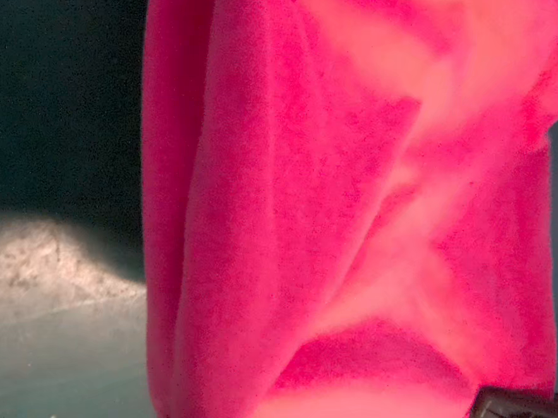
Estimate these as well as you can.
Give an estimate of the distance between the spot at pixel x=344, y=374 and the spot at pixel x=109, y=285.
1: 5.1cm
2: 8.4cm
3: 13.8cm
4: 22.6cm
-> 2
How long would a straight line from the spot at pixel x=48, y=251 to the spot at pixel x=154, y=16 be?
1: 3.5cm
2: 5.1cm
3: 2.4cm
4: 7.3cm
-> 4
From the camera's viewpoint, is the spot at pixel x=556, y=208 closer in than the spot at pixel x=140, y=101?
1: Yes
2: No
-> 2
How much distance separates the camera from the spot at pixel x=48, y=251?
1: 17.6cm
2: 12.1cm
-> 2
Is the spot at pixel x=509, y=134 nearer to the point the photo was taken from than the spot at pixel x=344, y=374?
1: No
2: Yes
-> 1
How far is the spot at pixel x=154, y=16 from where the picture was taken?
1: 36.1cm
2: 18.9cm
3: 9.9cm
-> 3
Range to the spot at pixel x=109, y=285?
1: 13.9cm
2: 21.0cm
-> 1
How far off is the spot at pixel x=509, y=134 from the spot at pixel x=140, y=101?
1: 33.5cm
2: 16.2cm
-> 2
